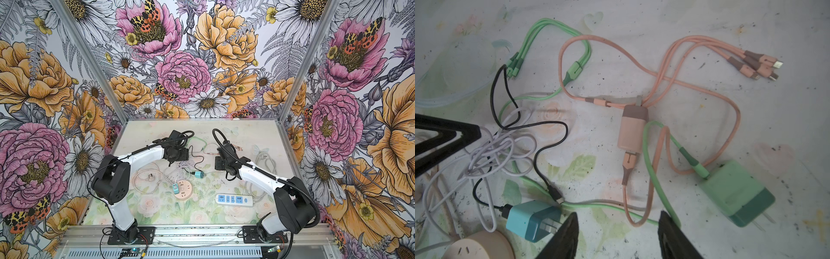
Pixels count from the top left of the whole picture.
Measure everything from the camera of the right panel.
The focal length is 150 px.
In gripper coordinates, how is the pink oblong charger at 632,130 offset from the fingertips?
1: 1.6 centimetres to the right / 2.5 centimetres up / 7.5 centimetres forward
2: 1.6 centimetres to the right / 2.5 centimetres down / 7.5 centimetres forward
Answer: 1
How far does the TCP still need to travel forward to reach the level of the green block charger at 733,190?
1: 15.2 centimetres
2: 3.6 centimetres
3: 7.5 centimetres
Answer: 2
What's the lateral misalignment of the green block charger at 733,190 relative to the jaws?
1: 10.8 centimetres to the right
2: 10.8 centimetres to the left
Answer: 1
